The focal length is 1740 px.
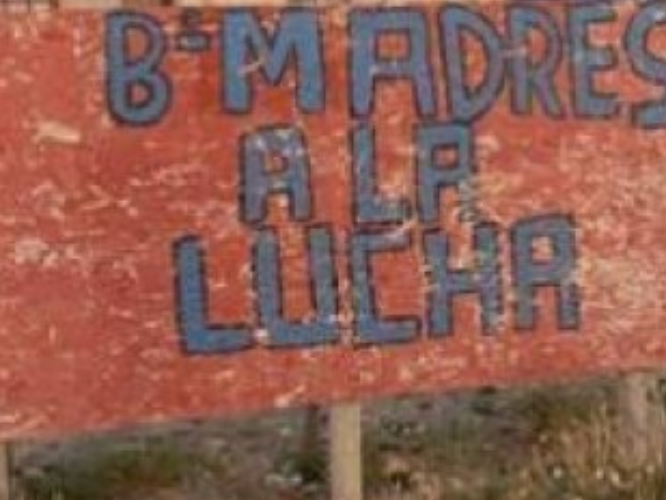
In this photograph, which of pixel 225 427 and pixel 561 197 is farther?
pixel 225 427

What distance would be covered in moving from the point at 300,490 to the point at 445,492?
630 millimetres

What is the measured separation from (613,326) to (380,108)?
1.21 m

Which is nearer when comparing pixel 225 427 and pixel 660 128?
pixel 660 128

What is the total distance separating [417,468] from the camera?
6.85 meters

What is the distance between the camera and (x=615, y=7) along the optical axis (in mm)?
6345

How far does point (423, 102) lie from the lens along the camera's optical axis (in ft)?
20.3

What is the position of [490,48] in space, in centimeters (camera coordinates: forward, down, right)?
(625, -73, 56)

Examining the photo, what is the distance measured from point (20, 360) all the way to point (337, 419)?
111 centimetres

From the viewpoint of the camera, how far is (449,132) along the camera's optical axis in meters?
6.22

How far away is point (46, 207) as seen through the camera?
19.4ft

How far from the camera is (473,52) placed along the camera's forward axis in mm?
6237

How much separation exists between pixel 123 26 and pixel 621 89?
181cm

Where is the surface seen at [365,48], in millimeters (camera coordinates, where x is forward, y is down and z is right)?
(6132, -709, 113)

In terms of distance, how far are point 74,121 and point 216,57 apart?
528 mm

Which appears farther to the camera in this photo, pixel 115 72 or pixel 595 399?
pixel 595 399

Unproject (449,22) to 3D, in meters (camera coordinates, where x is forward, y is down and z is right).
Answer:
(6.22, -0.82, 0.41)

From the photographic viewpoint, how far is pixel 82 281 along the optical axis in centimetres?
597

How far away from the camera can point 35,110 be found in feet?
19.3

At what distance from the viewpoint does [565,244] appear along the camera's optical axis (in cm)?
636

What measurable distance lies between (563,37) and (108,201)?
1.74 meters
